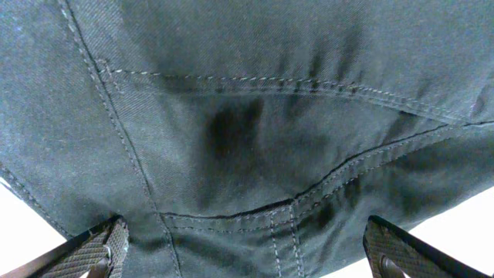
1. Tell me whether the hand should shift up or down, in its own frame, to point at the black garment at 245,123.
up
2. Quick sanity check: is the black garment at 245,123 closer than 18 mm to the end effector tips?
no
